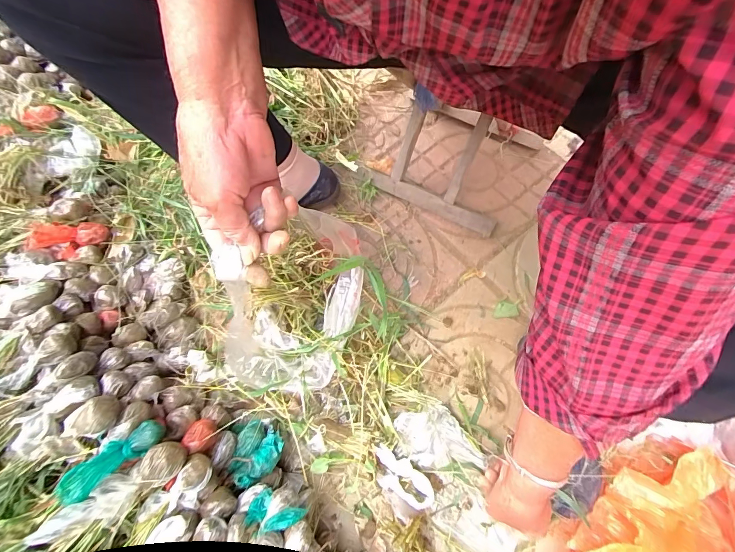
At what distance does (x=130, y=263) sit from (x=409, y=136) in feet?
1.717

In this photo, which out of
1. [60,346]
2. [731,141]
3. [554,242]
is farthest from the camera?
[60,346]

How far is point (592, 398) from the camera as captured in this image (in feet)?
0.791

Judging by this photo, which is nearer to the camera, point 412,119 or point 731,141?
point 731,141

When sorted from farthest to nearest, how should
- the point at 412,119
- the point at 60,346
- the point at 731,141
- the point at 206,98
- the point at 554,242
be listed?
the point at 412,119 > the point at 60,346 > the point at 206,98 > the point at 554,242 > the point at 731,141

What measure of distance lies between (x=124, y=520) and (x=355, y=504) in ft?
0.937

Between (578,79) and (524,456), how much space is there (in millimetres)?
338

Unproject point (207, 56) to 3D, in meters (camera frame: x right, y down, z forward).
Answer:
(-0.109, -0.150, 0.239)

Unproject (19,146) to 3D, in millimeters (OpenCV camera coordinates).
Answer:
(-636, -237, 639)

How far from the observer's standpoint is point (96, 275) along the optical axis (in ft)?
1.842

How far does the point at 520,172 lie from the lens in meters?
0.688

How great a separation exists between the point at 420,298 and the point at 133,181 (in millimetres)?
620

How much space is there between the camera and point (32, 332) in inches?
18.93

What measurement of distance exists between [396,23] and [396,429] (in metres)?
0.493

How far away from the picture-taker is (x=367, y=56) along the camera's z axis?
0.305 m

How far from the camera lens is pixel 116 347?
52.1cm

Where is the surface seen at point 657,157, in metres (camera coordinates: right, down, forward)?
(0.119, -0.048, 0.143)

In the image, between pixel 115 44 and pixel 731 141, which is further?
pixel 115 44

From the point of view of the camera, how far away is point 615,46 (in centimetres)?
13.3

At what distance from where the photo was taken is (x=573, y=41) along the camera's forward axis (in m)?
0.150

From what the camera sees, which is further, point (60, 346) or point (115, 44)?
point (60, 346)

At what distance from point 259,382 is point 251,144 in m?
0.340

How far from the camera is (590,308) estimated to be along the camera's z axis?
0.207 m
